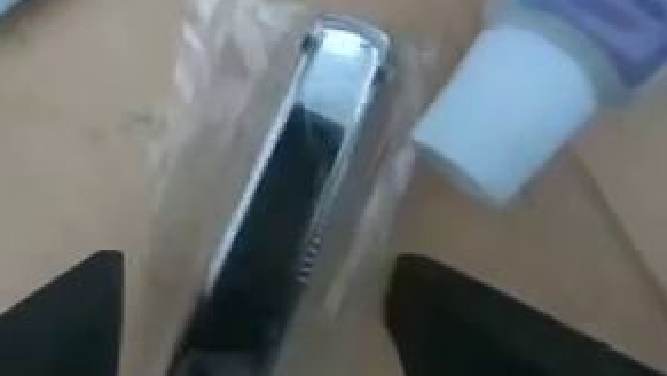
* **the spot at pixel (560, 74) vs the spot at pixel (154, 315) nearer camera:** spot at pixel (560, 74)
* **the spot at pixel (473, 63) vs the spot at pixel (5, 331) nearer camera:** spot at pixel (5, 331)
* **the wrapped metal nail clipper at (269, 232) depth from viewpoint (cm):** 10.5
* **the spot at pixel (326, 214) camera depth (cm):** 10.7
* **the spot at pixel (163, 200) distance to camera (cm):** 11.2
* **the spot at pixel (480, 24) depth (cm):** 10.9
* **the spot at pixel (473, 63) ↔ the spot at pixel (163, 200) distance (cm):** 4.9
